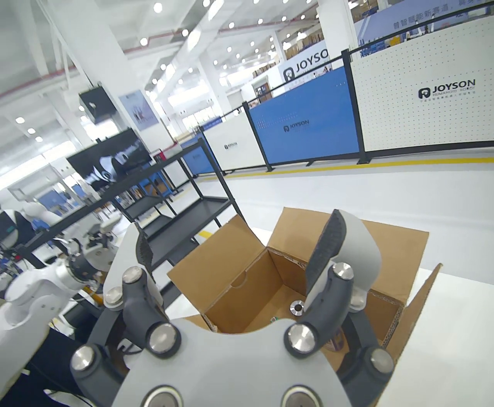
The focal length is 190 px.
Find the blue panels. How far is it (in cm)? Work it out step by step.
Location: (305, 118)
Edges: (296, 87), (310, 160)
Span in the image = √((310 - 296)² + (160 - 87)²) = 74 px
True span ≈ 99.6 cm
Distance = focal length · true span / span in the image = 190 · 99.6 / 74 = 255.7 cm
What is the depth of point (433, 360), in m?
0.29
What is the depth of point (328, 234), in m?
0.09
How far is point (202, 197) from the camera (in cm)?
116.3
